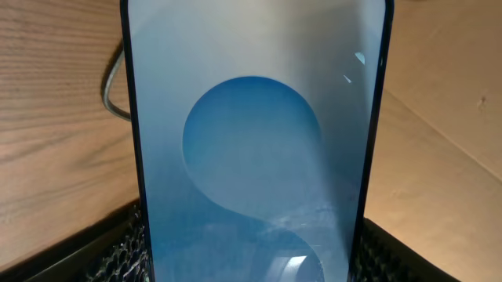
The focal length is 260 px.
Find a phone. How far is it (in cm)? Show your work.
Location: (255, 71)
Edges: (134, 141), (373, 141)
Apparent span = 373 - 134 = 239 px
Physical span ≈ 7.4 cm
Depth = focal length × physical span / apparent span = 260 × 7.4 / 239 = 8.1 cm
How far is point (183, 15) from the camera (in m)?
0.07
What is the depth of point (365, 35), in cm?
7.0
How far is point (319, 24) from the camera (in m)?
0.07
